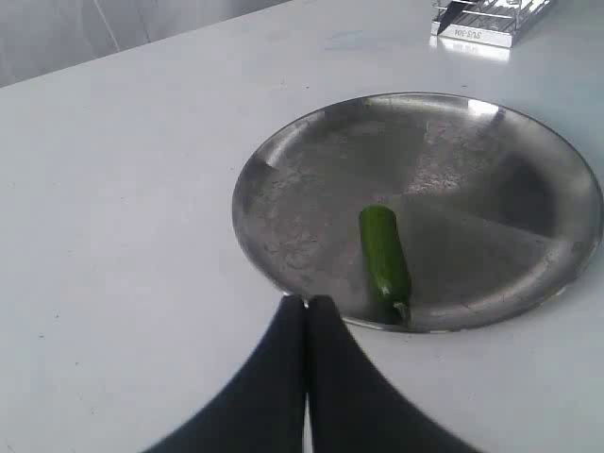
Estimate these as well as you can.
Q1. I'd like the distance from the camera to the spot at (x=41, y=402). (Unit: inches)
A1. About 10.6 in.

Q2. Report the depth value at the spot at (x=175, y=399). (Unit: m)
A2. About 0.258 m.

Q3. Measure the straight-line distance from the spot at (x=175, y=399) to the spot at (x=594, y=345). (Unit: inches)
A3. About 8.9 in.

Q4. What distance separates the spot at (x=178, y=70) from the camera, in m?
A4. About 0.608 m.

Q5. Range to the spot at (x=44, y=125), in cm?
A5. About 53.4 cm.

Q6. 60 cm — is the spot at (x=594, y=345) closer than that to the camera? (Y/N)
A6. Y.

